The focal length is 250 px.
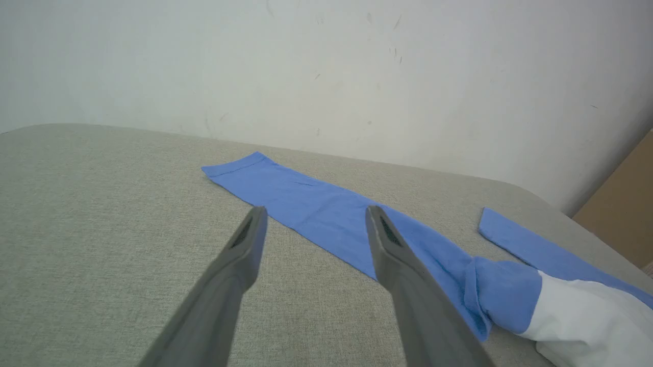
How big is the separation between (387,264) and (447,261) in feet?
0.735

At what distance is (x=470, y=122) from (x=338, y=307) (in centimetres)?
66.7

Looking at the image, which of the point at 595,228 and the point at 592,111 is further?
the point at 595,228

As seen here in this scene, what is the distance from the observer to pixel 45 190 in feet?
0.809

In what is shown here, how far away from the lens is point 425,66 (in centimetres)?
58.6

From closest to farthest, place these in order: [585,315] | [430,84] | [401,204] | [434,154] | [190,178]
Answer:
[585,315] < [190,178] < [401,204] < [430,84] < [434,154]

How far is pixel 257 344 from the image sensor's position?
17.3cm

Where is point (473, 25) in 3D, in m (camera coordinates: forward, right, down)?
(0.552, 0.333, -0.339)

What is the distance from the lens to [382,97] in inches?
24.09

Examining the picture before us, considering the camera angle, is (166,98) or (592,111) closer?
(166,98)

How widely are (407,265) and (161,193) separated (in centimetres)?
28.7

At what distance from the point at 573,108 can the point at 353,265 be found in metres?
0.899

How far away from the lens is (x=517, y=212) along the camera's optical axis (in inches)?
17.38

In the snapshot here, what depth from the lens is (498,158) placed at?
2.530 ft

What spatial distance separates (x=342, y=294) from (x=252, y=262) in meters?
0.157

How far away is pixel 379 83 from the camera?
1.945 ft

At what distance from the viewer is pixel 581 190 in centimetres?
91.3

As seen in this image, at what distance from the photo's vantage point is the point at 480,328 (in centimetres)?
21.7

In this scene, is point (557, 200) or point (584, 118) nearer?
point (584, 118)

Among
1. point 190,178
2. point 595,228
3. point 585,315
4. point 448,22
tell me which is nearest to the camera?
point 585,315

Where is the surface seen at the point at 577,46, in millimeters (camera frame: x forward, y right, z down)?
(611, 649, -336)

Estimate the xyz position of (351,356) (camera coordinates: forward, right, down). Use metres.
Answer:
(0.181, 0.019, 0.132)

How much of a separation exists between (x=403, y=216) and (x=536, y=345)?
0.169m
